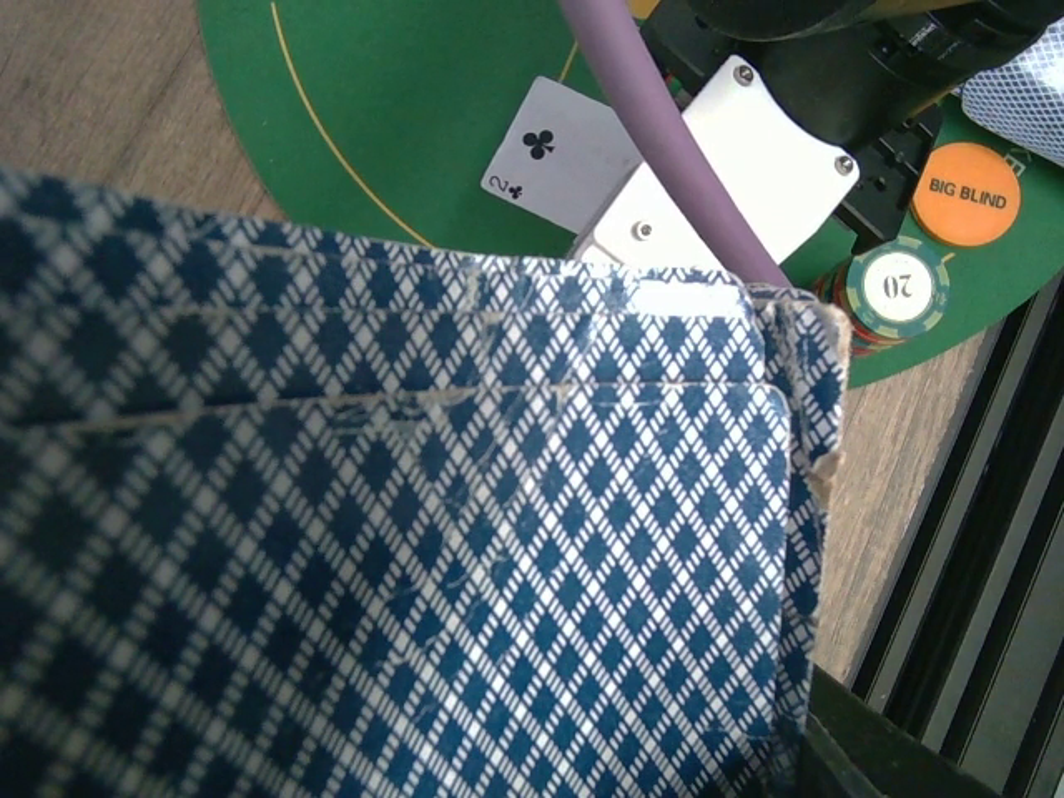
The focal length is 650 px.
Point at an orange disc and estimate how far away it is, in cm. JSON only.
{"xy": [966, 203], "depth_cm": 29.1}
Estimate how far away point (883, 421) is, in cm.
28.9
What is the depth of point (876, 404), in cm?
29.0
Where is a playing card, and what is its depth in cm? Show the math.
Position in the image: (567, 153)
Edge pixels: (537, 214), (596, 102)
Apparent size = √((596 − 537)² + (214 − 102)²) = 127 px
Real size ≈ 6.0 cm
Depth = focal length × real size / apparent size = 650 × 6.0 / 127 = 30.7 cm
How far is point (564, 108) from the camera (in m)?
0.302
